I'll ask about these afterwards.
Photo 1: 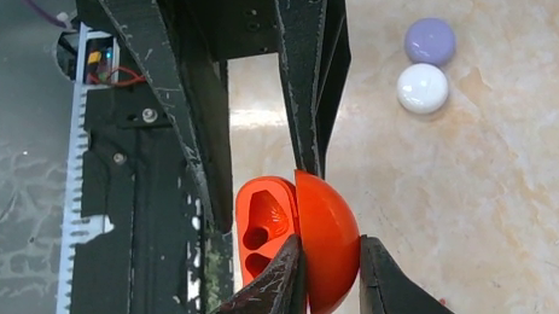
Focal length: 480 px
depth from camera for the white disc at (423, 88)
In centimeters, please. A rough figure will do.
44
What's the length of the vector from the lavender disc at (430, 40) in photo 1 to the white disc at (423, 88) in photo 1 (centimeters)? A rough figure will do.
5
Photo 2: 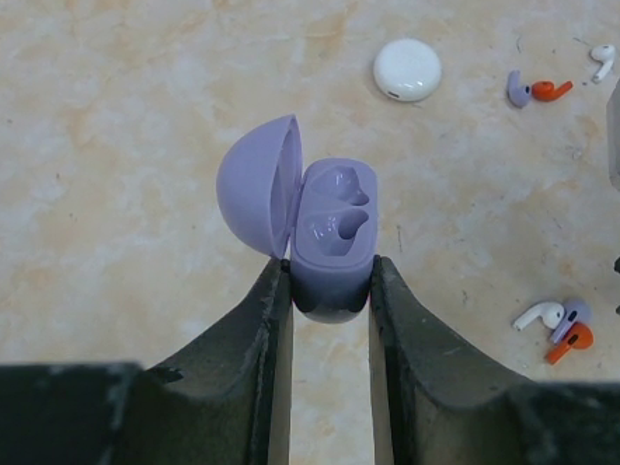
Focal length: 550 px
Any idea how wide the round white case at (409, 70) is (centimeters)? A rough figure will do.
5
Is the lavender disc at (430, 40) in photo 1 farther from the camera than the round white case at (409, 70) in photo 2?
Yes.
